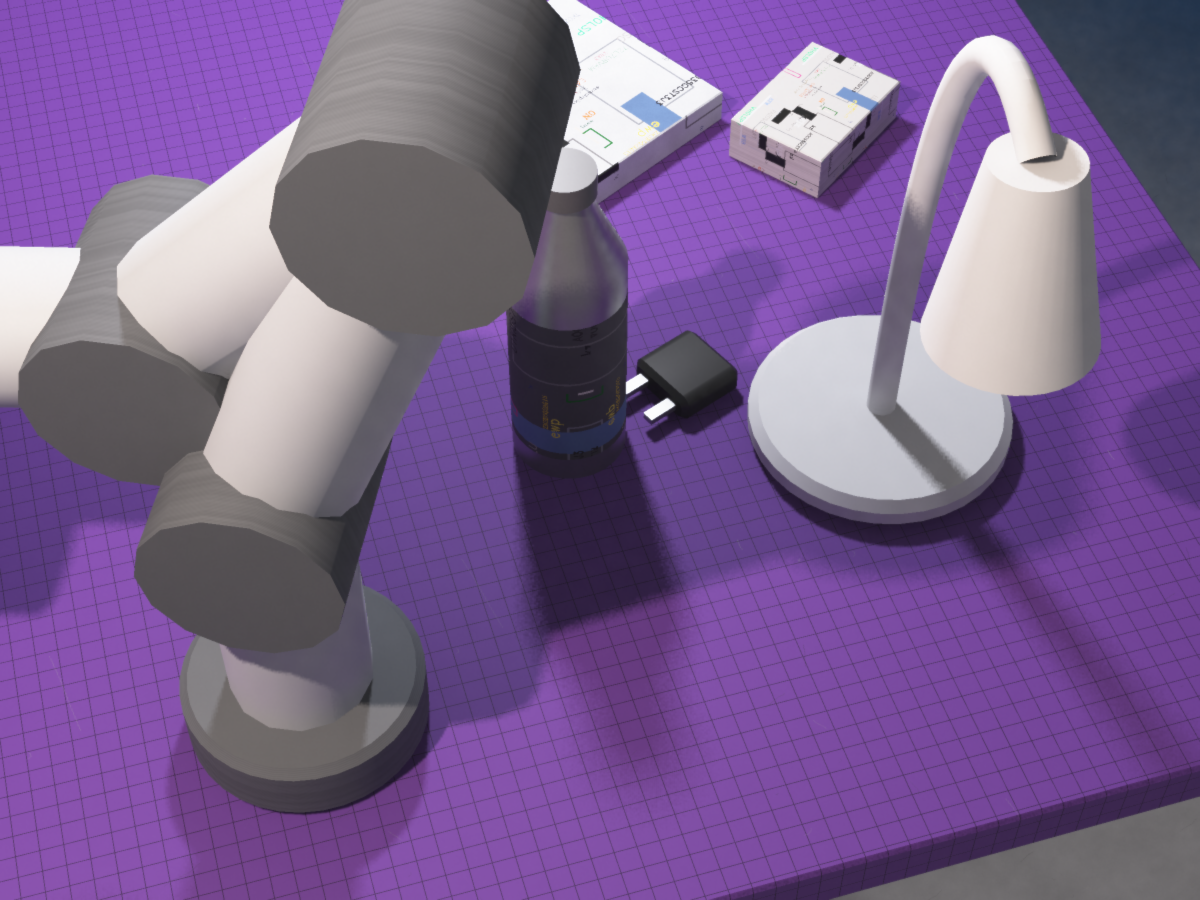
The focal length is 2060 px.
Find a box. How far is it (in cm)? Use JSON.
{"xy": [814, 119], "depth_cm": 118.6}
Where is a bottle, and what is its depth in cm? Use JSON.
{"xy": [571, 334], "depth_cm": 97.1}
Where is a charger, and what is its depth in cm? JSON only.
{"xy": [683, 377], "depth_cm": 107.5}
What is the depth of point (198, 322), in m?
0.75
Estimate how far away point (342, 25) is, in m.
0.68
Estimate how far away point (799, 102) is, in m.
1.20
